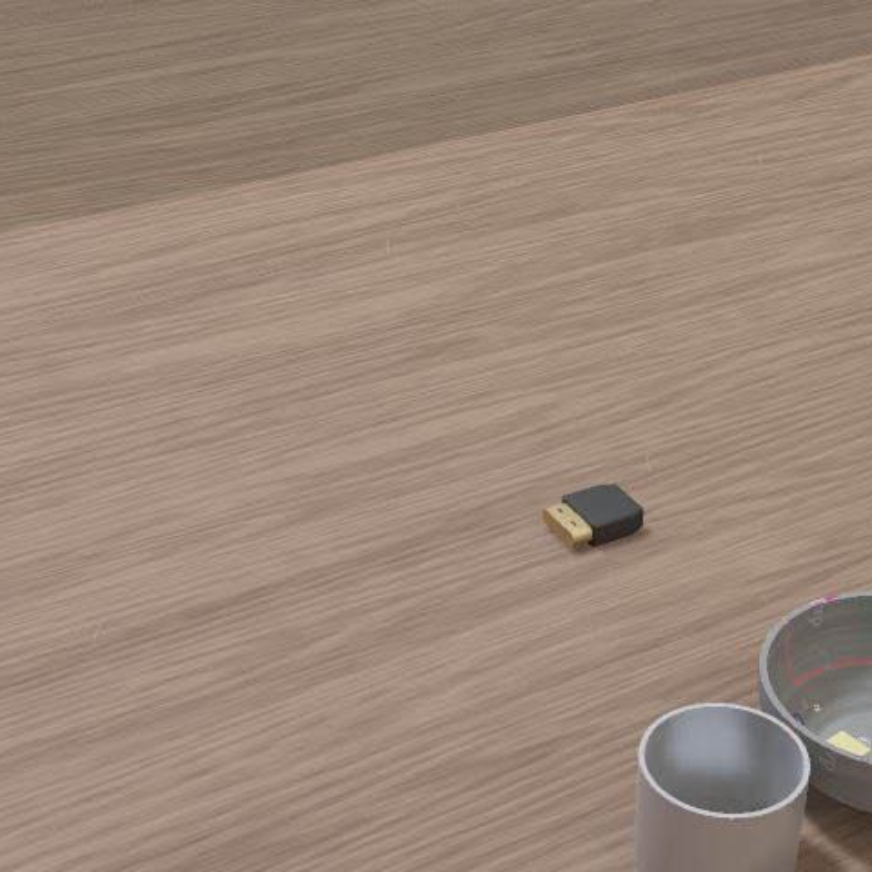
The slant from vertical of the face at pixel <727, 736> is 0°.
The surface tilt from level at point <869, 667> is 51°.
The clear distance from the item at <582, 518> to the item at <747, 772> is 15.0 cm.
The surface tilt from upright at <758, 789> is 2°.
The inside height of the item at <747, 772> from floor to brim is 3.8 cm.
